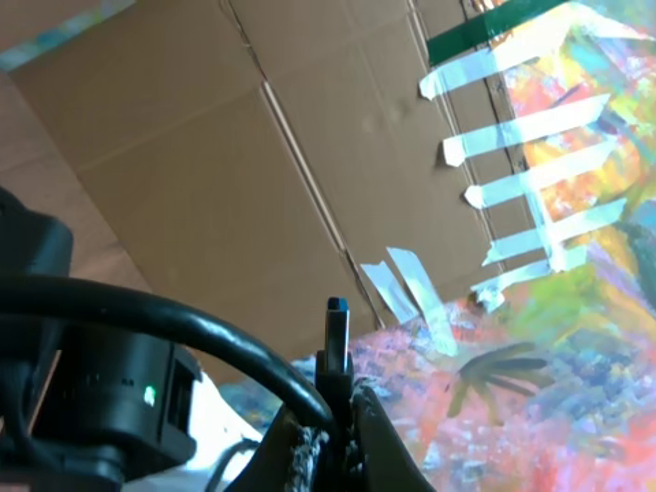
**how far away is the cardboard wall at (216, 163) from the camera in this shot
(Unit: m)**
0.914 metres from the camera.

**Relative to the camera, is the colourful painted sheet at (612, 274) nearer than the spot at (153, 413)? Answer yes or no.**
No

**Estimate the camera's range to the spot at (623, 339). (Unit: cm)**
It's about 107.6 centimetres away.

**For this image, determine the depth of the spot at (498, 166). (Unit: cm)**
91.7 centimetres or so.

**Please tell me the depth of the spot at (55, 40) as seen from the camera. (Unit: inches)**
The spot at (55, 40) sits about 32.3 inches away.

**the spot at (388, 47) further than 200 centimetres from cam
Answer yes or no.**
No

